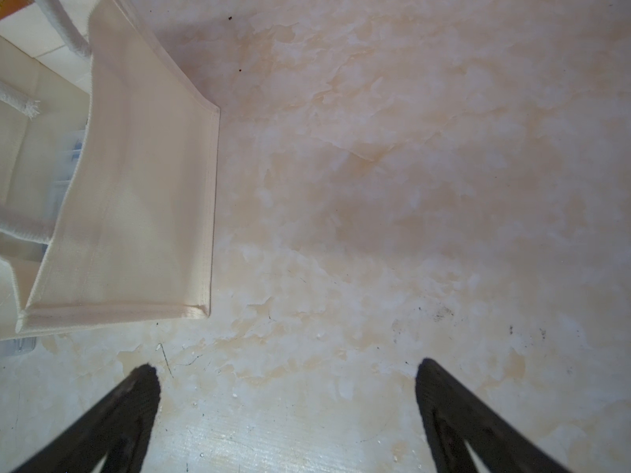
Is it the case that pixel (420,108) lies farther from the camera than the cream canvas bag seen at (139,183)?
Yes.
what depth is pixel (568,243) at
Around 26.5cm.
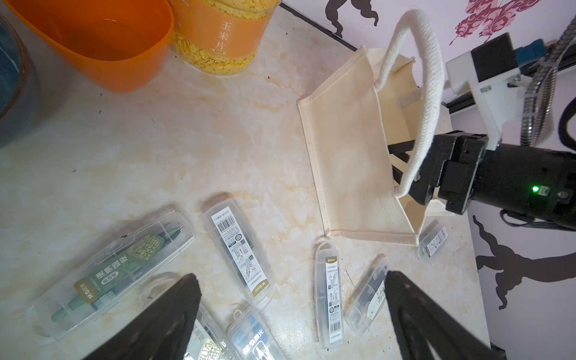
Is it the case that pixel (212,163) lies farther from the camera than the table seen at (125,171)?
Yes.
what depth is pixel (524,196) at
Around 16.7cm.
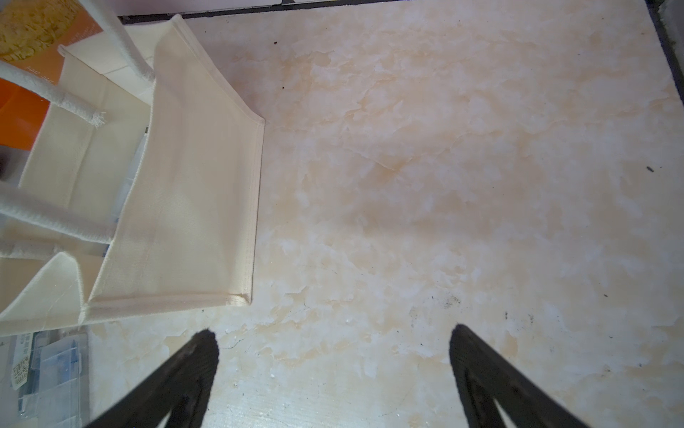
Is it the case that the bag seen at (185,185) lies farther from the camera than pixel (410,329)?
No.
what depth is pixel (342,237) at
Around 29.3cm.
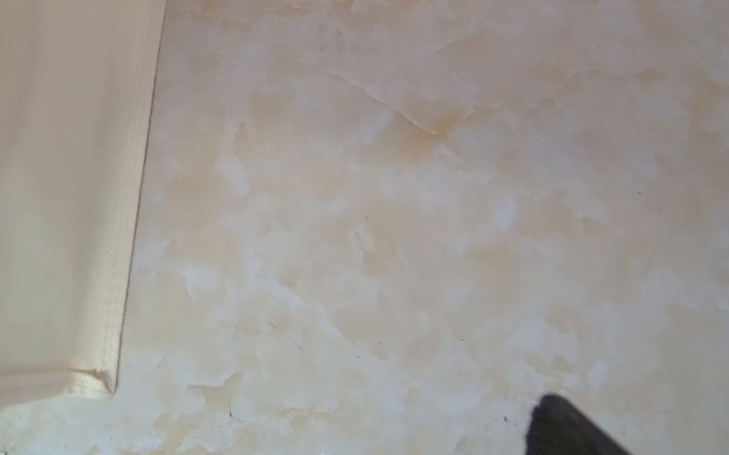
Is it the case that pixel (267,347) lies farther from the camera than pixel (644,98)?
No.
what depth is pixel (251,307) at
Around 31.7cm.
